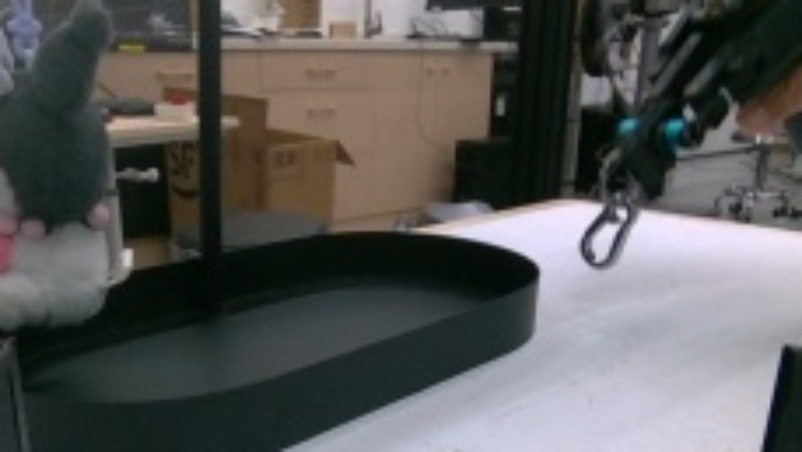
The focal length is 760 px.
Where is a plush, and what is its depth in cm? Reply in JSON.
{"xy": [43, 257], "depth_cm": 30.2}
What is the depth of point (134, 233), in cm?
248.1
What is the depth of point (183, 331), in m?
0.40
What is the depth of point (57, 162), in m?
0.29
